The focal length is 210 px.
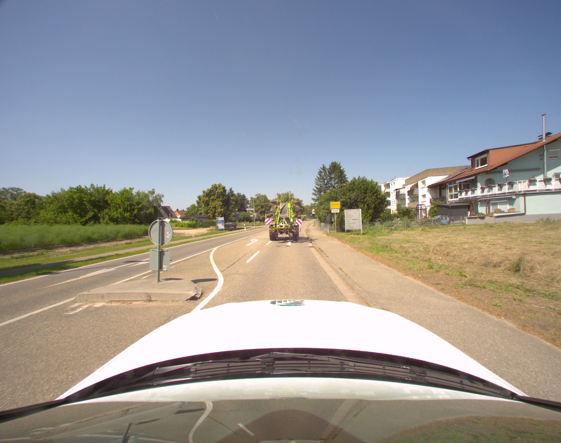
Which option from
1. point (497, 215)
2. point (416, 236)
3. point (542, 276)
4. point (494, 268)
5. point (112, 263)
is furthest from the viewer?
point (497, 215)

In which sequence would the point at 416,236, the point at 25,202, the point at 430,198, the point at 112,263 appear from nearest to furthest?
the point at 112,263, the point at 416,236, the point at 430,198, the point at 25,202

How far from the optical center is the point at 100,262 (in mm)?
8452

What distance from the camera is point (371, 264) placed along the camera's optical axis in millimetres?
6787

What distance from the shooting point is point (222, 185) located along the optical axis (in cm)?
4381

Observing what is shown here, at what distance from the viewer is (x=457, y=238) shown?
42.5 ft

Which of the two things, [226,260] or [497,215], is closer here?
[226,260]

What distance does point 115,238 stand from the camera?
22.0 metres

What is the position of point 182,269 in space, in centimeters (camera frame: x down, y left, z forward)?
(159, 336, 693)

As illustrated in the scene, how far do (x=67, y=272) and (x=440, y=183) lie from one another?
41.9 m

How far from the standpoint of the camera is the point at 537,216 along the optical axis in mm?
19302

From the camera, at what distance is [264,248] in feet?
39.0

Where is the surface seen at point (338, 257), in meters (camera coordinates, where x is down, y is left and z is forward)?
(1.46, -2.14, 8.34)

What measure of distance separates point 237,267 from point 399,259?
5470mm

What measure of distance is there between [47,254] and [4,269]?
5.46 meters

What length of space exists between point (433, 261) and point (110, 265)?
11009 mm

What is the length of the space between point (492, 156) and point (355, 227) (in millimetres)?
21227

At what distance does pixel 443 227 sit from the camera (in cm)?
1922

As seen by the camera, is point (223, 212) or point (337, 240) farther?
point (223, 212)

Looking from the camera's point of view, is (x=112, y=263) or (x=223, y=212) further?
(x=223, y=212)

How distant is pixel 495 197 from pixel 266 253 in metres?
26.3

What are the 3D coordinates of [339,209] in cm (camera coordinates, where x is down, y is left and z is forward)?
(-114, -567, 2182)

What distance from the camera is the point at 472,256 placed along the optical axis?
6.31m
